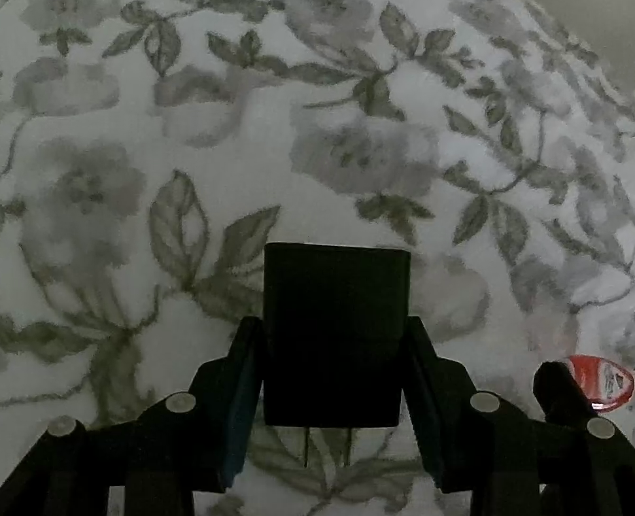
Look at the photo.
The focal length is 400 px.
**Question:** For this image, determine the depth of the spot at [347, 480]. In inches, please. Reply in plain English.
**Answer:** Somewhere near 5.7 inches.

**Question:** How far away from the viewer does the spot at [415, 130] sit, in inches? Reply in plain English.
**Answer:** 7.4 inches.

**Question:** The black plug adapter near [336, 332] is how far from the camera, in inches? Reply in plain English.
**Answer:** That's 4.3 inches.

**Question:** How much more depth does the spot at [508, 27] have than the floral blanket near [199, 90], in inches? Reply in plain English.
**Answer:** The spot at [508, 27] sits 3.1 inches further back.

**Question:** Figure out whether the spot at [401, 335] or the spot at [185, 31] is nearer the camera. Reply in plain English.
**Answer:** The spot at [401, 335] is the nearer one.

